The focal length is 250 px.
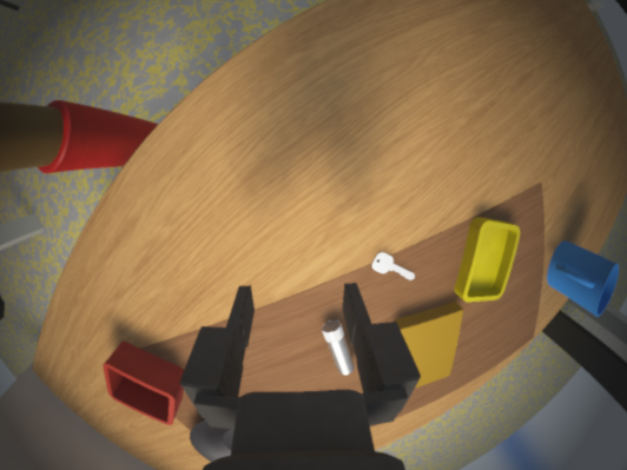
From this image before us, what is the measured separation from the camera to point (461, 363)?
0.306 m

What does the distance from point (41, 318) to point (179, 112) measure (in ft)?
7.230

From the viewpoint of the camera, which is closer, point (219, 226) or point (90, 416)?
point (219, 226)

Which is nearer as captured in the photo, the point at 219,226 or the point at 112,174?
the point at 219,226

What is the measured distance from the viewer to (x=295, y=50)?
188mm

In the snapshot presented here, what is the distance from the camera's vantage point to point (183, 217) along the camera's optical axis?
8.60 inches

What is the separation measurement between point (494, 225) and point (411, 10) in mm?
255

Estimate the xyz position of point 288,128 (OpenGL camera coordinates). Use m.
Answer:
(-0.022, 0.094, -0.208)

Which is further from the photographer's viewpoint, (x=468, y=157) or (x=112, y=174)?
(x=112, y=174)

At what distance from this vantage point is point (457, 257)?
10.02 inches

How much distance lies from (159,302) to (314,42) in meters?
0.315

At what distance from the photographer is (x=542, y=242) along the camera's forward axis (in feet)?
0.871

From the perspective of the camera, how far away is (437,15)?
0.181 meters

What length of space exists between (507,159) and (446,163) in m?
0.100

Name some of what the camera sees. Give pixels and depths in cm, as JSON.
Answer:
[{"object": "battery", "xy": [338, 346], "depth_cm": 24.5}, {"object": "key", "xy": [388, 265], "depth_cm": 24.5}, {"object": "tray", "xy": [488, 260], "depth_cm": 25.7}, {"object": "box", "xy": [433, 339], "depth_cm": 25.7}, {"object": "mug", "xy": [576, 264], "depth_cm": 22.4}]

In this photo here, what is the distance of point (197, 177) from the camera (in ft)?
0.690

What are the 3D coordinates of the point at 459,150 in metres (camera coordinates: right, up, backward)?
(0.154, 0.091, -0.224)

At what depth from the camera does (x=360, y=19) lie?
182 millimetres
